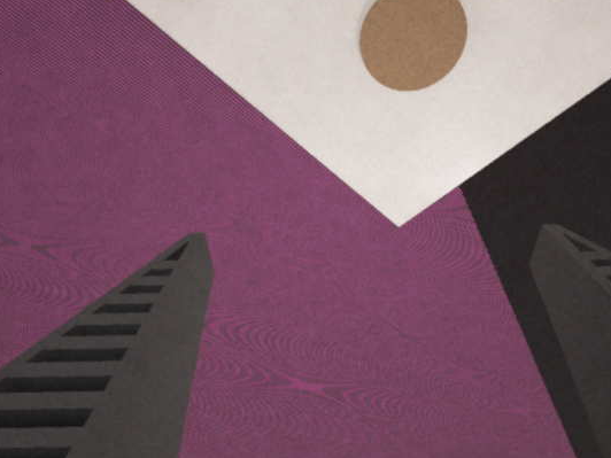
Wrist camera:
Question: What's the camera depth reading for the coaster seen at (414,36), in m? Answer in a sentence.
Answer: The camera sees the coaster seen at (414,36) at a depth of 0.41 m.

Question: Camera-to-spot at (548,77) range, in m? Answer in a sentence.
Answer: From the lens, the spot at (548,77) is about 0.44 m away.

Question: What's the depth of the spot at (355,389) in this frame, in m? Answer in a sentence.
Answer: From where the picture was taken, the spot at (355,389) is about 2.13 m away.

Question: Distance from the spot at (233,324) to the coaster seen at (414,36), in m? Answer in a sentence.
Answer: Going straight from the coaster seen at (414,36) to the spot at (233,324) covers 1.55 m.

Question: What's nearer the camera in this picture, the spot at (464,158) or the spot at (217,420)? Answer in a sentence.
Answer: Of the spot at (464,158) and the spot at (217,420), nearest the camera position is the spot at (464,158).

Question: what depth is the spot at (604,92) at
Report lengths in m. Answer in a sentence.
Answer: As far as I can tell, the spot at (604,92) is 0.87 m from the camera.

Question: From this vantage point, how far off is the spot at (233,324), in m? Answer in a sentence.
Answer: The camera is separated from the spot at (233,324) by 1.81 m.

